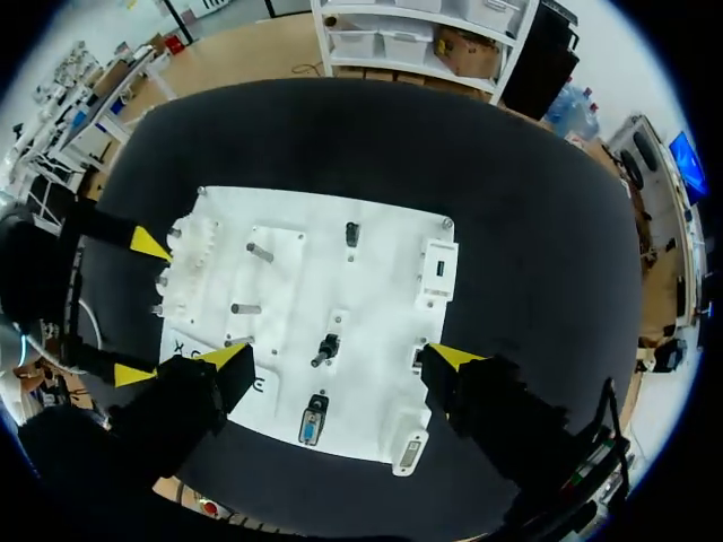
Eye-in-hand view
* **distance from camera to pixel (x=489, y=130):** 24.7 centimeters.
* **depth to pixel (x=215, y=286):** 22.2 centimeters.
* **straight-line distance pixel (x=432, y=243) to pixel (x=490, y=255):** 7.7 centimeters.
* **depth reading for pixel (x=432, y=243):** 19.5 centimeters.
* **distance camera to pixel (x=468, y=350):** 19.8 centimeters.
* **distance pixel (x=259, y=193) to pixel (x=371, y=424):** 25.9 centimeters.
